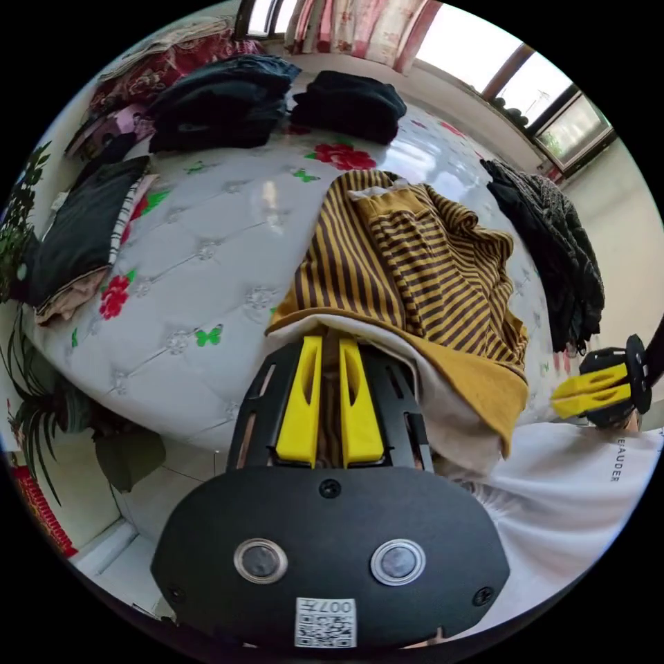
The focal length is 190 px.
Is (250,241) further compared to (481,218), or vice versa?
(481,218)

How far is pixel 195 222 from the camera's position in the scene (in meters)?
0.248

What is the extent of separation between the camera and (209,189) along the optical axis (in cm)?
26.5

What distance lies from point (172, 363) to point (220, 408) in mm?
90

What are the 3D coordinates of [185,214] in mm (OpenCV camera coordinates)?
(-275, -224, 246)

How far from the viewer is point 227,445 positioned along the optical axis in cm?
19.9

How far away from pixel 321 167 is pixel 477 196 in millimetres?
561

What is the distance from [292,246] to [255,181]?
0.192 m

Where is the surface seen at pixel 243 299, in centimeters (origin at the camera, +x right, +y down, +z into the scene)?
(-12.5, -5.3, 24.4)

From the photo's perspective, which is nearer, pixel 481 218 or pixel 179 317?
pixel 179 317

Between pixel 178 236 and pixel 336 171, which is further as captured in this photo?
pixel 336 171

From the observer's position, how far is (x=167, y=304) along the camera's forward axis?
0.215 metres

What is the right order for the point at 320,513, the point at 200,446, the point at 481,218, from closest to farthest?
the point at 320,513 < the point at 200,446 < the point at 481,218

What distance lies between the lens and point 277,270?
263 millimetres

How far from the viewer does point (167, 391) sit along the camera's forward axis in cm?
19.2

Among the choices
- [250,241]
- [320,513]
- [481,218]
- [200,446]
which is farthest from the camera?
[481,218]

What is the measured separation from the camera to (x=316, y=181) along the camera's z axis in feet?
1.043

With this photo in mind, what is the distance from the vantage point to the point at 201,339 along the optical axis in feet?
0.718

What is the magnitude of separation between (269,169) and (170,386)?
442 millimetres

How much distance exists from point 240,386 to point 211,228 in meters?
0.258

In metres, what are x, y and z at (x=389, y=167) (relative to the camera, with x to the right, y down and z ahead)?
(0.143, -0.452, 0.386)

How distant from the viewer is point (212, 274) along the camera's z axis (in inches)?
9.44

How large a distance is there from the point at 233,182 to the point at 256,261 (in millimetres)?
215
